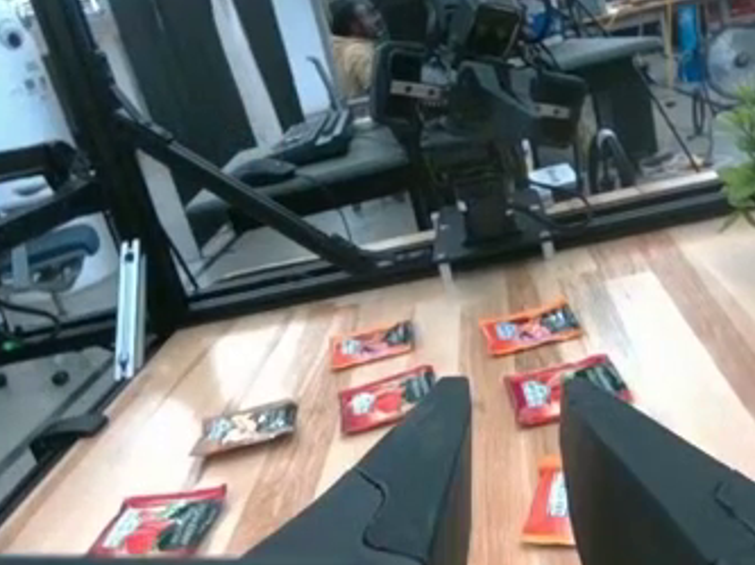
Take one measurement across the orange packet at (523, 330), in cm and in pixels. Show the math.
True size ≈ 7.4 cm
Edges: (487, 340), (575, 317)
Apparent size = √((575 − 487)² + (340 − 317)²) = 91 px
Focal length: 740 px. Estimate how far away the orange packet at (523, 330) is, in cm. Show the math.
Distance = focal length × true size ÷ apparent size = 740 × 7.4 ÷ 91 = 60.2 cm
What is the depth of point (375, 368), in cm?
59.6
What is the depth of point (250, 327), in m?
0.75
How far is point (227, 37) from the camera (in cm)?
472.6
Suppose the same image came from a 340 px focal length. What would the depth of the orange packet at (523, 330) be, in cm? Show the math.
Distance = focal length × true size ÷ apparent size = 340 × 7.4 ÷ 91 = 27.6 cm
